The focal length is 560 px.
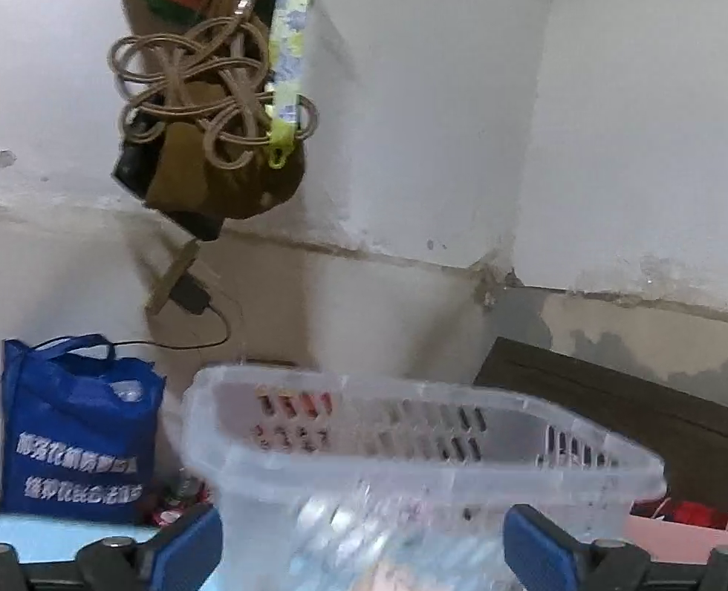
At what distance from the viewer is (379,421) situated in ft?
1.380

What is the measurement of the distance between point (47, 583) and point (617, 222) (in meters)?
1.344

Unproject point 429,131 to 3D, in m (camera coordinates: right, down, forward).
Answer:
(0.147, -0.382, 1.235)

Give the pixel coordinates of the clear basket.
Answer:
(421,454)

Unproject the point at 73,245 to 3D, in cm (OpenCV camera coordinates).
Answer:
(-46.6, -9.6, 81.3)

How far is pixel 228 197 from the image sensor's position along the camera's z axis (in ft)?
2.454

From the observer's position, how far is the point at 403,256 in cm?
123.4

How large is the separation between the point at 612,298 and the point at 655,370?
20.0 cm

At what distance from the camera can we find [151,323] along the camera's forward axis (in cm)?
90.6

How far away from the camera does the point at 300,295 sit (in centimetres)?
108.9

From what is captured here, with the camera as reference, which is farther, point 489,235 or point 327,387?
point 489,235

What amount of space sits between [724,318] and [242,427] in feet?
3.397

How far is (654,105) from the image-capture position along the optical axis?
3.854 feet

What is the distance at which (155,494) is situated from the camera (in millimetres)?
869

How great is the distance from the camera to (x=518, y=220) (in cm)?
145.4

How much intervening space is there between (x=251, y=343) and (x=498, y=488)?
2.740 ft

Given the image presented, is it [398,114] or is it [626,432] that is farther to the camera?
[398,114]
